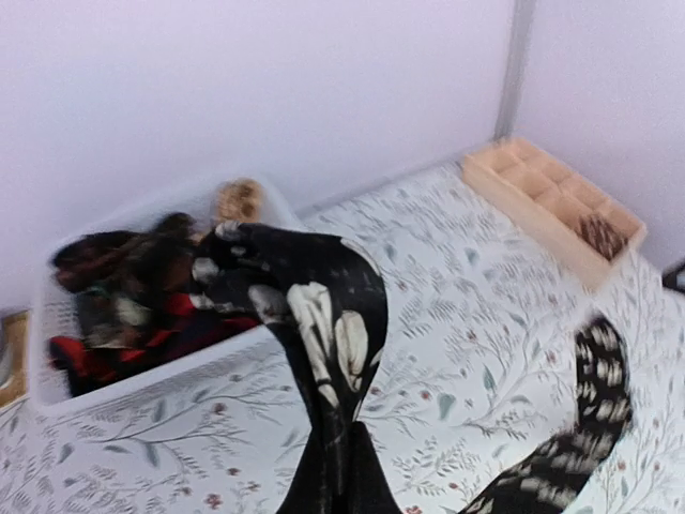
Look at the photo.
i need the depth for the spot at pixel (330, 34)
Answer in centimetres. Roughly 42.7 centimetres
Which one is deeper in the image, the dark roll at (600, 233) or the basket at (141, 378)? The dark roll
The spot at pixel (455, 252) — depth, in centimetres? Roughly 50.8 centimetres
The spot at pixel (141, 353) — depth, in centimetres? Roughly 33.8 centimetres
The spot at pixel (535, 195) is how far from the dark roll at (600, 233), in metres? Roughly 0.133 metres
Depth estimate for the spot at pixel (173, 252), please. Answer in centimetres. Roughly 39.1 centimetres
